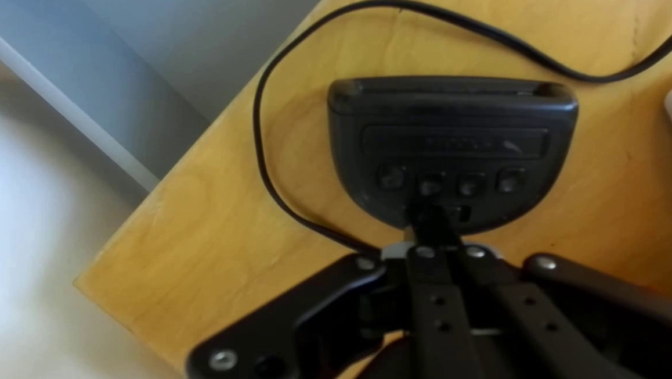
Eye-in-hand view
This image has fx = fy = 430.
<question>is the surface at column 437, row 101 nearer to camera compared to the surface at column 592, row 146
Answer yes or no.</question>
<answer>Yes</answer>
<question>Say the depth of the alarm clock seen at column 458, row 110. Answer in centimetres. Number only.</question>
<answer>15.7</answer>
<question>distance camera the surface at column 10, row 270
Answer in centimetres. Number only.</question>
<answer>27.5</answer>
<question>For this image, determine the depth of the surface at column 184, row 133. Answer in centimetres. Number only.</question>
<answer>37.7</answer>
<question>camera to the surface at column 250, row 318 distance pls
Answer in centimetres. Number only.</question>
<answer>9.8</answer>
